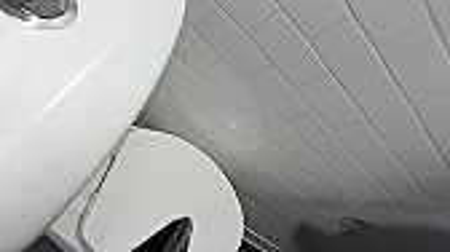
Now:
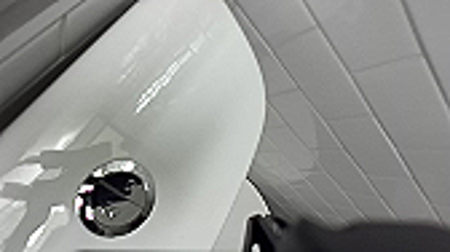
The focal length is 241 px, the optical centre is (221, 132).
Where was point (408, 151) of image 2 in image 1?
[317, 47]
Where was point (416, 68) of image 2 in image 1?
out of view
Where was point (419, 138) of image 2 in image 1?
[321, 26]
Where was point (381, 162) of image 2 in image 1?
[301, 70]
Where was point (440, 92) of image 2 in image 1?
out of view
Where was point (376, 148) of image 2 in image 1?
[294, 54]
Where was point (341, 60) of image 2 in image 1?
out of view
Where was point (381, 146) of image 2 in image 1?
[297, 49]
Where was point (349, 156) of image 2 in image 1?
[275, 74]
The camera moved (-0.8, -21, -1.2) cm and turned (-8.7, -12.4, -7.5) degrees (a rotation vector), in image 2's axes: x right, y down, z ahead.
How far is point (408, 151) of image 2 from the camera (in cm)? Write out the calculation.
In image 1: (317, 47)
Lens distortion: small
With the camera's turn undone = (317, 47) rotated by (8.7, 12.4, 7.5) degrees = (410, 9)
Shift in y = 9 - 151 = -142 px
Pixels from centre = 9 - 132 = -123 px
Depth = (focal length * move down - pixels from centre * move ahead) / shift = (241 * (-21) - (-123) * (-1.2)) / (-142) = (-5061 - 147.6) / (-142) = -5208.6 / (-142) = 36.7 cm
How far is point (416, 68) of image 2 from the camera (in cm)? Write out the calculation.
In image 1: out of view, so can't triangulate
Estimated depth: about 26.9 cm
